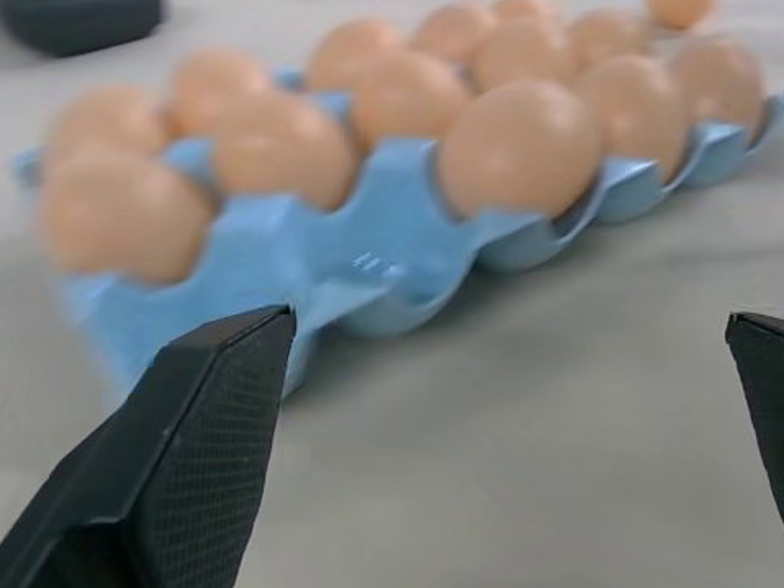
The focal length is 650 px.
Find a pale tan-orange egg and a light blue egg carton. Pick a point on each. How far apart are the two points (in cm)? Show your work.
Pale tan-orange egg: at (634, 95), depth: about 20.5 cm
Light blue egg carton: at (372, 267), depth: about 19.1 cm
Difference across the image: about 9.8 cm
Depth difference = 20.5 - 19.1 = 1.4 cm
Total distance = sqrt(difference across the image^2 + depth difference^2) = sqrt(9.8^2 + 1.4^2) = 9.9 cm
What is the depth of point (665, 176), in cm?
21.2
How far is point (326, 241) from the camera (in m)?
0.183
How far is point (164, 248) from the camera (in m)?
0.168
